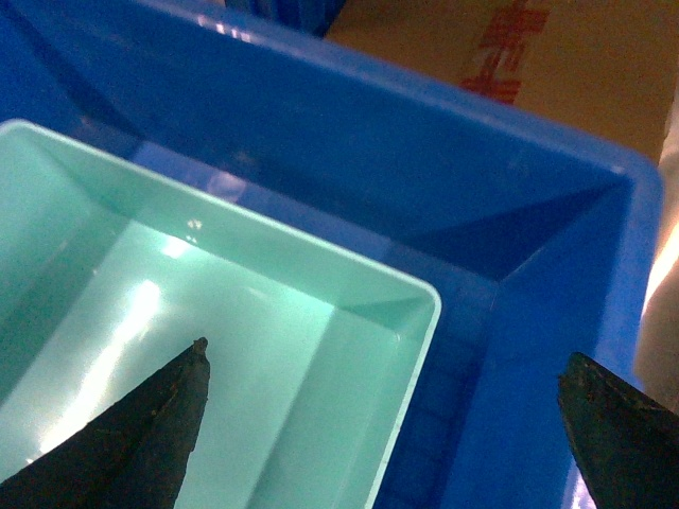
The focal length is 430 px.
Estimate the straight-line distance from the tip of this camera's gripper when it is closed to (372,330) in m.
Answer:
0.25

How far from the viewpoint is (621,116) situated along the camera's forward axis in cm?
44.1

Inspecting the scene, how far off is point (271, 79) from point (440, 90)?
103 mm

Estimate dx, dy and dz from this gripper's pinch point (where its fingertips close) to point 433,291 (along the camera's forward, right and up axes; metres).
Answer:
(0.153, 0.043, 0.007)

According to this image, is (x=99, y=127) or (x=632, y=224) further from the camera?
(x=99, y=127)

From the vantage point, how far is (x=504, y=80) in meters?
0.46

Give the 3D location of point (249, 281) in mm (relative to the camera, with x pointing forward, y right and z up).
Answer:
(363, -83, -15)

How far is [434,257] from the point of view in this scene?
0.37 m

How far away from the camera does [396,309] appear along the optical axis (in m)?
0.30

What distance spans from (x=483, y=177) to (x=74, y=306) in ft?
1.10

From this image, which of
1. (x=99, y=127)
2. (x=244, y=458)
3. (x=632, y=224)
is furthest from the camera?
(x=99, y=127)

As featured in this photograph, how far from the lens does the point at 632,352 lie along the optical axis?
0.18 meters

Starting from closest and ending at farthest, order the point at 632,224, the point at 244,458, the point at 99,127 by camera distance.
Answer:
the point at 632,224
the point at 244,458
the point at 99,127

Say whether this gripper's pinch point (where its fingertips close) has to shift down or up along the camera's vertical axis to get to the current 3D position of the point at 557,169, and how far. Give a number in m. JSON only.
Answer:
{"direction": "up", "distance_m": 0.075}

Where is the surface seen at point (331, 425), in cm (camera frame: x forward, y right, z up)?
(32.3, -1.2, -12.3)

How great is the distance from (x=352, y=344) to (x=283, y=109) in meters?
0.18

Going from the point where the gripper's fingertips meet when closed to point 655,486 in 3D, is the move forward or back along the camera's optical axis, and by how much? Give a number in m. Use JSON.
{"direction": "back", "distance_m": 0.028}

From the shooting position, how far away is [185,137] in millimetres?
370

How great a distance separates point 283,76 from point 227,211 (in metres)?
0.09

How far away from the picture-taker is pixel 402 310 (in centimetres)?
30.0

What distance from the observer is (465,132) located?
0.24 metres

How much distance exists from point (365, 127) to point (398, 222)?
3.93 inches

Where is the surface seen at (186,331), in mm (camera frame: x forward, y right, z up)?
(348, -131, -55)

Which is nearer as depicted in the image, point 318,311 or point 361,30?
point 318,311

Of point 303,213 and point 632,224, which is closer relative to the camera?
point 632,224

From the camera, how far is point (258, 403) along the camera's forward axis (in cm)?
33.0

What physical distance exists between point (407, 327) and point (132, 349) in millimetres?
220
